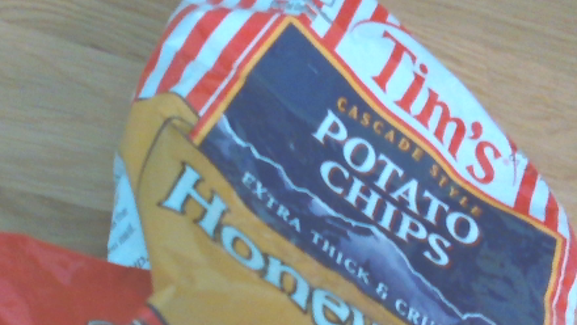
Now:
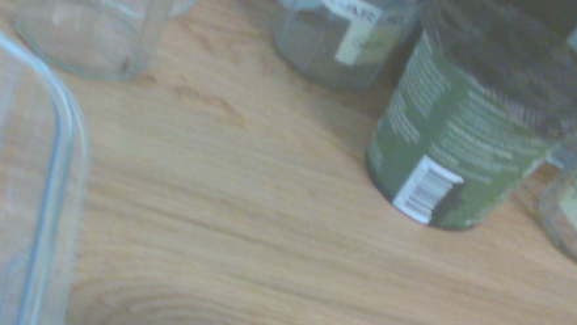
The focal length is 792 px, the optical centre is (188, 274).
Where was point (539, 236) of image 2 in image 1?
out of view
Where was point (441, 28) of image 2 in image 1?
out of view
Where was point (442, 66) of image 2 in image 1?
out of view
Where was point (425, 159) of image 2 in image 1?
out of view
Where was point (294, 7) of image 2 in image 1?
out of view
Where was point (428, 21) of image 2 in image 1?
out of view
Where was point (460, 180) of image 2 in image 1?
out of view
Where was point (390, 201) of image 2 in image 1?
out of view
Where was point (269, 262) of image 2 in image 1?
out of view
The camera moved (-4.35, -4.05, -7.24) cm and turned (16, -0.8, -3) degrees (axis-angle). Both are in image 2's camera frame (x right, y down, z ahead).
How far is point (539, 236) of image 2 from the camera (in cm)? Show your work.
Match in image 1: out of view, so can't triangulate
Depth ≈ 43.4 cm
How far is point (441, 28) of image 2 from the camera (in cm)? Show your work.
Match in image 1: out of view, so can't triangulate
Depth ≈ 36.1 cm
